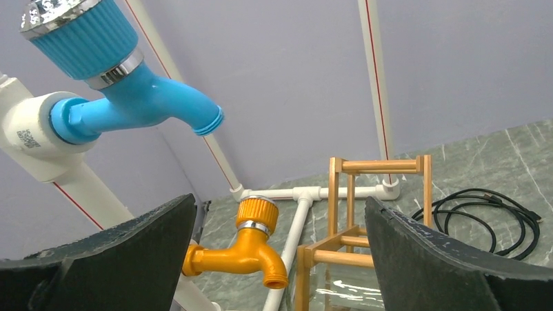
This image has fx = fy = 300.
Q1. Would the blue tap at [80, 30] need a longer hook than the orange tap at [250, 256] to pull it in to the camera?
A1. No

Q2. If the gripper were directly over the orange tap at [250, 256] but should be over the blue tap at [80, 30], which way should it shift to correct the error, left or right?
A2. Left

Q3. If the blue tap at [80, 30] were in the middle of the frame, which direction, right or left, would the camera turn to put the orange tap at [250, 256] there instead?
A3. Right

